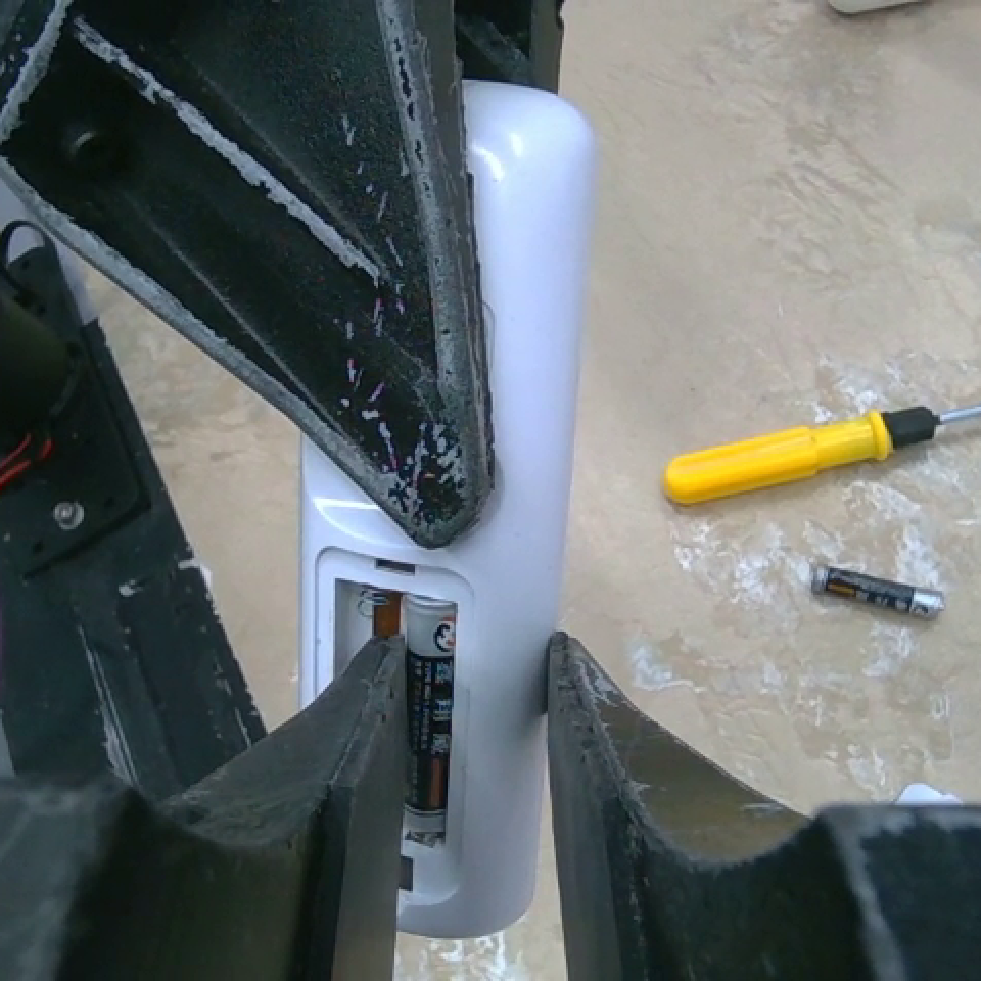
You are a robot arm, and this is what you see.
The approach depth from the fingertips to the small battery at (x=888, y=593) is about 103 millimeters.
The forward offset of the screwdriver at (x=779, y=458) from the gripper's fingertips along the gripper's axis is 152 millimeters.
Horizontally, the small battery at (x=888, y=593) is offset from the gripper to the right.
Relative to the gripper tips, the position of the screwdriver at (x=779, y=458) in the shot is higher.
